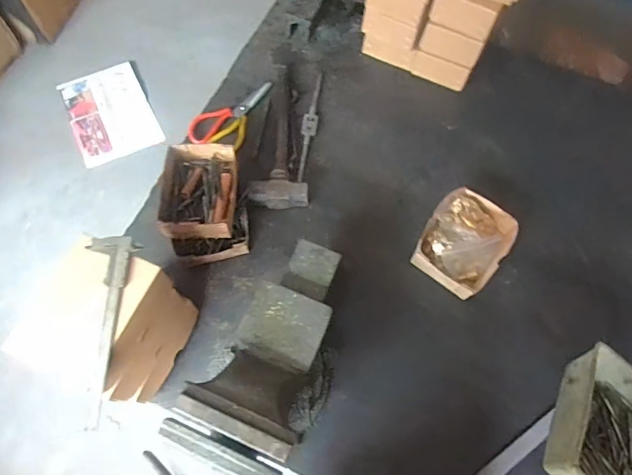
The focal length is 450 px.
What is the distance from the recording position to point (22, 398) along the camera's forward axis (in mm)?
1270

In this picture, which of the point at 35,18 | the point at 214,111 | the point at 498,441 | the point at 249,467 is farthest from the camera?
the point at 35,18

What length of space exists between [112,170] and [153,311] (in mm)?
1206

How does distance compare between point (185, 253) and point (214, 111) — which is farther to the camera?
point (214, 111)

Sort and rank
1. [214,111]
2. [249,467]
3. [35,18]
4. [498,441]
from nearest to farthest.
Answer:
[249,467]
[498,441]
[214,111]
[35,18]

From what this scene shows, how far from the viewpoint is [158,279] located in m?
0.58

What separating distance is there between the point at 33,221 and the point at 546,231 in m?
1.55

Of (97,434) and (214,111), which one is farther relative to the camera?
(97,434)

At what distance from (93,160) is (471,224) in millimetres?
1378

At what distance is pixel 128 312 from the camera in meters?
0.55

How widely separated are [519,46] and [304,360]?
1.83m

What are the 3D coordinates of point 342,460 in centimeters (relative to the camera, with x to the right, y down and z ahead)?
(4.2, 35.0, 70.9)

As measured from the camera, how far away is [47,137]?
164.6cm

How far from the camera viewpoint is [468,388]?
0.78 meters

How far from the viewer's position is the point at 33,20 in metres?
1.71

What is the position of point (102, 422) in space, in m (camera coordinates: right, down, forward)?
(-0.599, 0.517, 1.266)

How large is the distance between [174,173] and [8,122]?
1.29 m

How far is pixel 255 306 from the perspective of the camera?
633 mm

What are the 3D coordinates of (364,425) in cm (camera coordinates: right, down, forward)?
(7.8, 30.6, 73.8)

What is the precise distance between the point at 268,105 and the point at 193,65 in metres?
0.94

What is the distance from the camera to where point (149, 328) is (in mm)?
597

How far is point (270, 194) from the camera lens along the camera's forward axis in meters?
0.82

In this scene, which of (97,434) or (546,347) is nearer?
(546,347)
